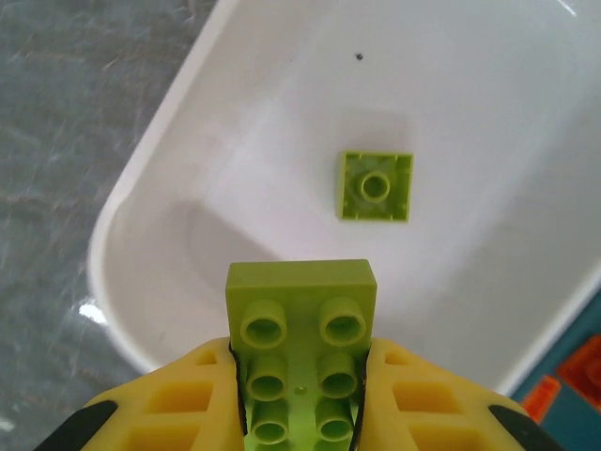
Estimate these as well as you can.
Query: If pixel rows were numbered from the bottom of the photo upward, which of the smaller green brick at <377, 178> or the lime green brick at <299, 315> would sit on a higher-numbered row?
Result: The smaller green brick.
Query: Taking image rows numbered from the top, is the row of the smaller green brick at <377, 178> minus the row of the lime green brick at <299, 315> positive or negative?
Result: Negative.
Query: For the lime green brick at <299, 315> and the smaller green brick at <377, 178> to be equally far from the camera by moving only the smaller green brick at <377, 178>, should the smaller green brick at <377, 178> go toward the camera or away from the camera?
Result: Toward the camera.
